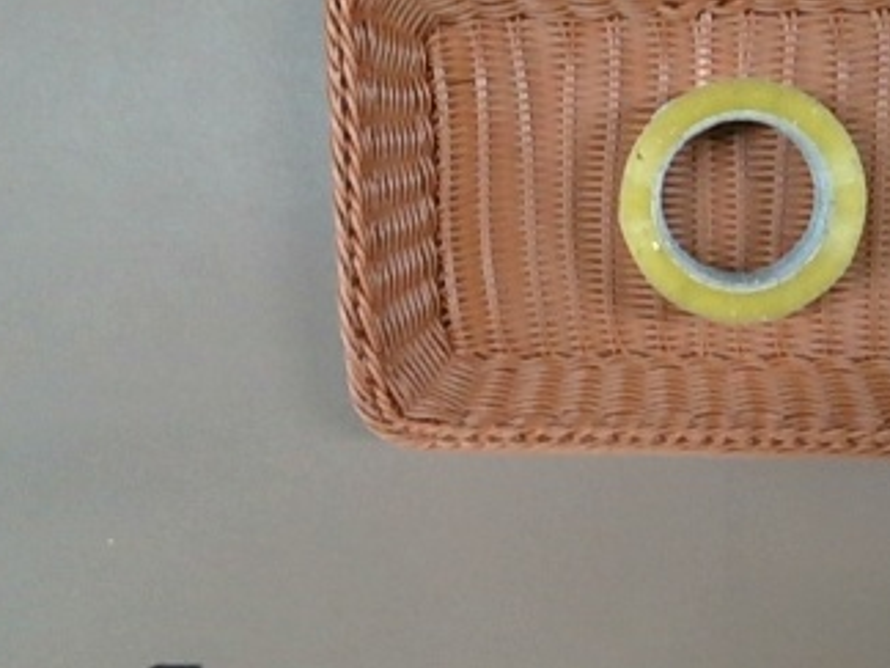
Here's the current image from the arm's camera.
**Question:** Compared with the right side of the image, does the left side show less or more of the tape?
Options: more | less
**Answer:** less

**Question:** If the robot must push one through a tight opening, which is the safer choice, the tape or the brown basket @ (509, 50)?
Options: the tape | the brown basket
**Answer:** the tape

